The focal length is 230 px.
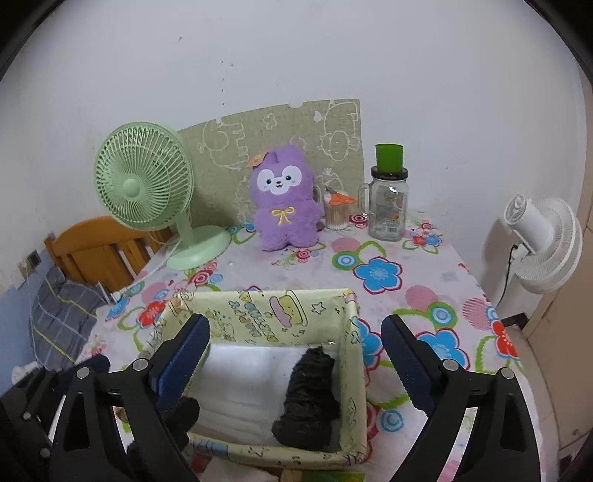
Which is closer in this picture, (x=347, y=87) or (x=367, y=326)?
(x=367, y=326)

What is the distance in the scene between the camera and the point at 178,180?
33.5 cm

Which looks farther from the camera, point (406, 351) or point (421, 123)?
point (421, 123)

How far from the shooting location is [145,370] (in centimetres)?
6.3

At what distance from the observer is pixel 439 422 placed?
0.136 ft

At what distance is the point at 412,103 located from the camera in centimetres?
38.2

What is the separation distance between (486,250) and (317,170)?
0.623 meters

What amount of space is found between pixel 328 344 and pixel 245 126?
1.534 feet

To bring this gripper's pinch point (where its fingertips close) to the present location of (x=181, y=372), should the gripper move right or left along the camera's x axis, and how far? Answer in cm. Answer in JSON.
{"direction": "left", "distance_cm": 4.7}

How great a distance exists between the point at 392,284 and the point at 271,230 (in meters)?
0.243

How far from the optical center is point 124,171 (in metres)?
0.290

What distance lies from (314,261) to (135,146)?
378 millimetres

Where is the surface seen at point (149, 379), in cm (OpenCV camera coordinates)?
(-5.2, 4.5, 6.0)

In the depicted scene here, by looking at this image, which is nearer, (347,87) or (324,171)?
(347,87)

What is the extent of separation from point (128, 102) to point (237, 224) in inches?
19.44

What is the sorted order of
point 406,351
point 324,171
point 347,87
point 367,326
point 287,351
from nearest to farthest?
point 406,351 < point 287,351 < point 367,326 < point 347,87 < point 324,171

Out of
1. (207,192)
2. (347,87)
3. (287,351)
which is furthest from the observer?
(207,192)

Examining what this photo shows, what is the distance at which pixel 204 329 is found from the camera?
10.4cm

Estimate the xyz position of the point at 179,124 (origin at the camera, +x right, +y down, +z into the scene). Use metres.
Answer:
(-0.284, -0.320, 0.445)

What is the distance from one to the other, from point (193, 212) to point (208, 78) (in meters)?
0.360

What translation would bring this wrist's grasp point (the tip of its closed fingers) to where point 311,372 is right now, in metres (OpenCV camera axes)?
(0.015, 0.079, 0.072)

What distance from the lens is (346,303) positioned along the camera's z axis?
0.197m

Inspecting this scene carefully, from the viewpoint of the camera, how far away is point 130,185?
0.298 metres

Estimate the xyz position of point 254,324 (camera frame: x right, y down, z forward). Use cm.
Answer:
(-4.4, 7.7, 23.9)

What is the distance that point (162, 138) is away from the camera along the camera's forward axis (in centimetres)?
28.8

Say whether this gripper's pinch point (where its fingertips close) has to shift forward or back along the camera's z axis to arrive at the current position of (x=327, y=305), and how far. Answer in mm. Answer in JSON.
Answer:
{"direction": "forward", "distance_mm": 87}

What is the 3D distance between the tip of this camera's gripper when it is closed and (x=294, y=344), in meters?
0.134
